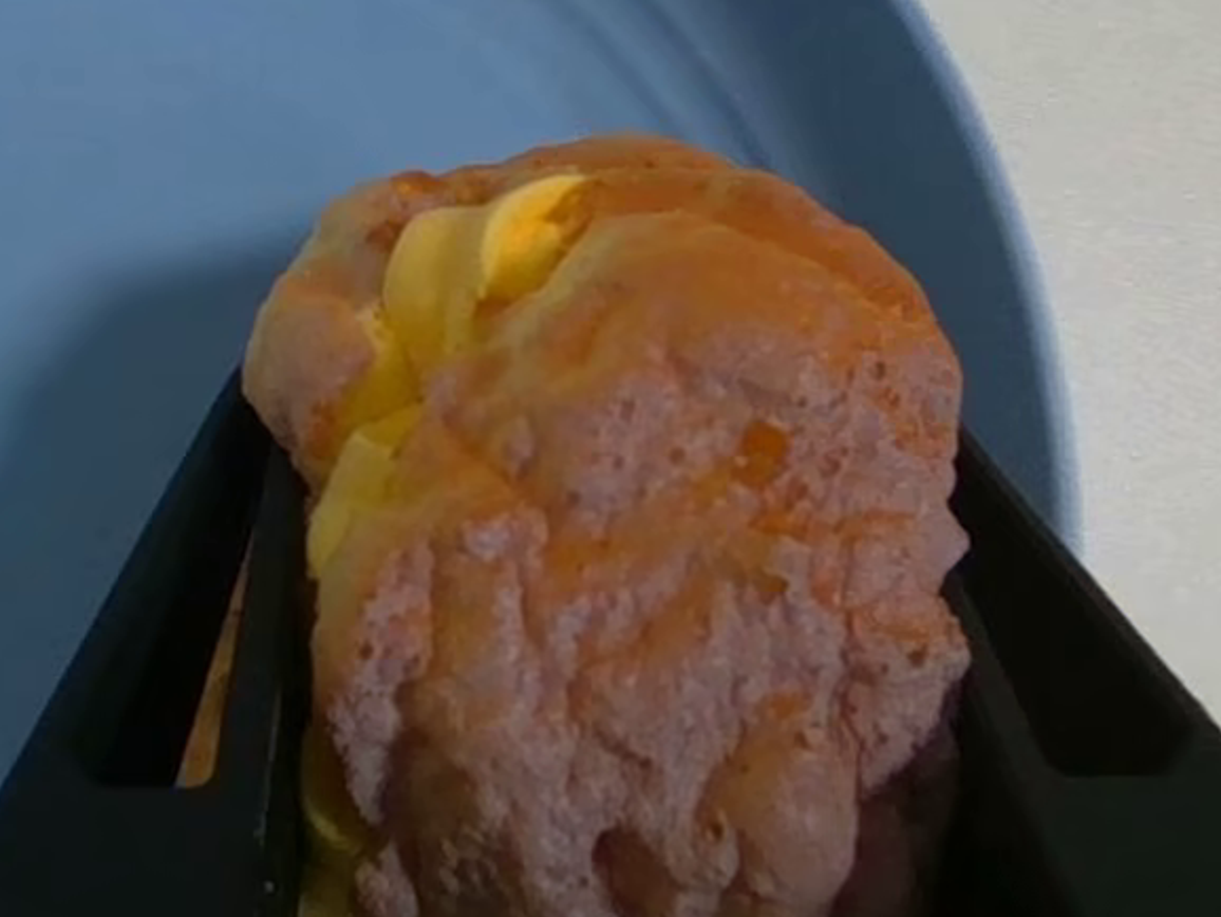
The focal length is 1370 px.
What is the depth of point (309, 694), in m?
0.10
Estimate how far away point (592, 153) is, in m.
0.12
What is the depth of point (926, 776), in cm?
9.1
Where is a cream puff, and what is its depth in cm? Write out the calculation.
Pixel: (649, 594)
Endpoints: (313, 656), (941, 591)
Size in pixels = sqrt((941 - 313)^2 + (656 - 591)^2) = 631 px
Actual size ≈ 4.4 cm
Distance = focal length * actual size / size in pixels = 1370 * 4.4 / 631 = 9.6 cm
